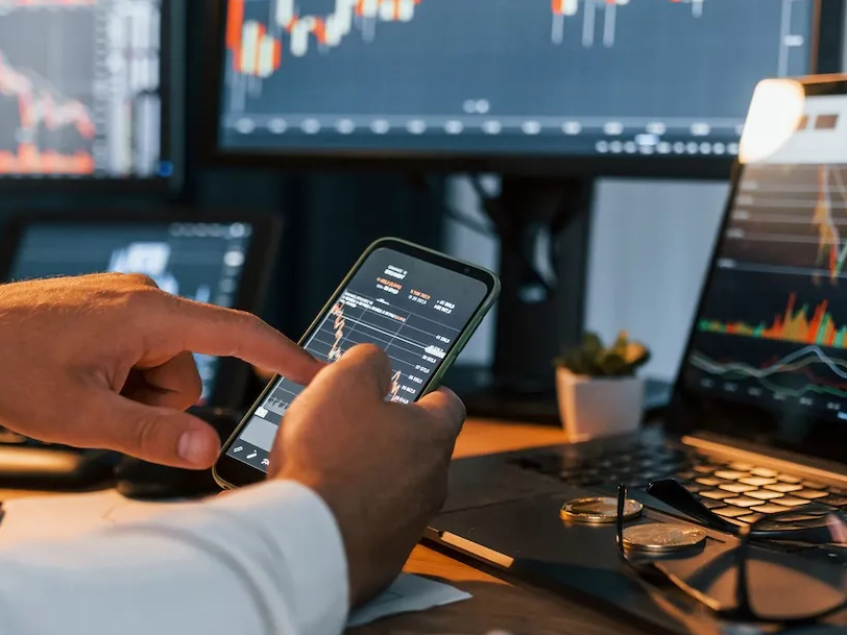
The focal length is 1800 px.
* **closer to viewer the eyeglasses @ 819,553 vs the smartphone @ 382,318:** the eyeglasses
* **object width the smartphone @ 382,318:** 6.3 centimetres
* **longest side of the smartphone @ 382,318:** 15.2 centimetres
